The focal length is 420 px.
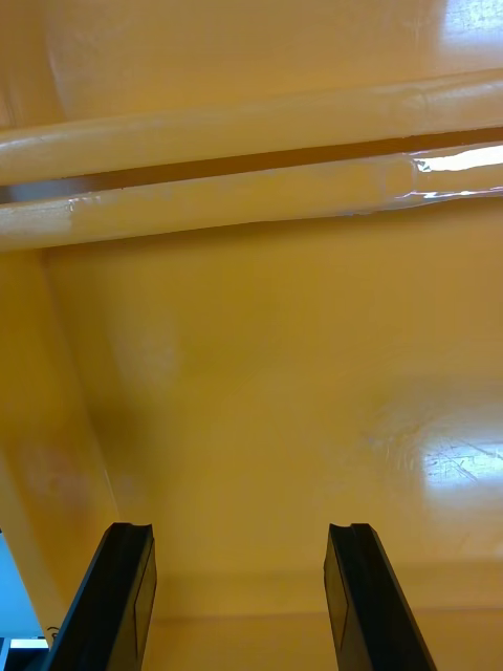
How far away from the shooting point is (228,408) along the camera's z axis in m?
0.227

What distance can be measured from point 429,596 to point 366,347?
18.6 cm

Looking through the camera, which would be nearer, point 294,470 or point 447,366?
point 447,366

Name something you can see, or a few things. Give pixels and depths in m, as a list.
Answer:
- yellow bin (263, 316): 0.208 m

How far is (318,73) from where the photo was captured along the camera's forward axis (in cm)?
17.0

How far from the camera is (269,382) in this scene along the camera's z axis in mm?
221

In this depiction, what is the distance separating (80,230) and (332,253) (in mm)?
114

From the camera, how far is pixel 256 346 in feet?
0.702

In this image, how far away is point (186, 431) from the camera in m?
0.234

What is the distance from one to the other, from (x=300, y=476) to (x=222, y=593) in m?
0.110

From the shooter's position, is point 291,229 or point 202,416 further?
point 202,416

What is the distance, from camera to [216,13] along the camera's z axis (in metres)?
0.164

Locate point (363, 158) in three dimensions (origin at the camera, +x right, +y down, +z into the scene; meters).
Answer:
(0.036, -0.053, 0.123)

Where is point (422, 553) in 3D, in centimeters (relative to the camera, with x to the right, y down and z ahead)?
(11.4, 13.7, 25.8)

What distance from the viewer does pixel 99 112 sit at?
179 millimetres

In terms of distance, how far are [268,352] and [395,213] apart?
0.295 ft

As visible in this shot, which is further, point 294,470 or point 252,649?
point 252,649

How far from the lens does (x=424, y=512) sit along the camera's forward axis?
0.810 feet
